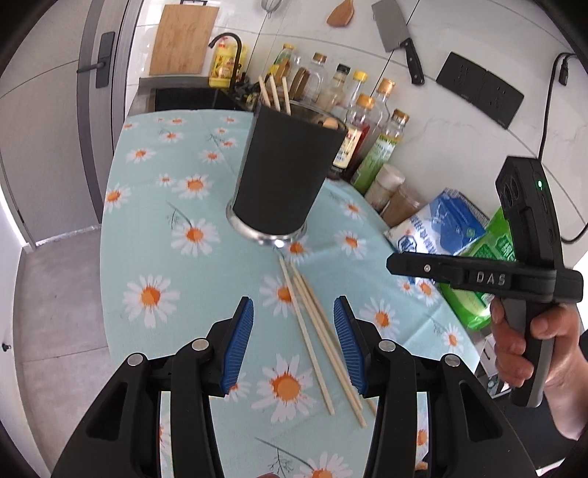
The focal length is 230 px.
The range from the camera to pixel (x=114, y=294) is 177 millimeters.
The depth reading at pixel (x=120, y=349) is 147 millimeters.
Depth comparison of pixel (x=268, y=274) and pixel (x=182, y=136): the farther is pixel (x=182, y=136).
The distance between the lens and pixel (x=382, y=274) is 333 millimeters.
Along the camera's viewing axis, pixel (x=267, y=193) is 250 millimeters out.
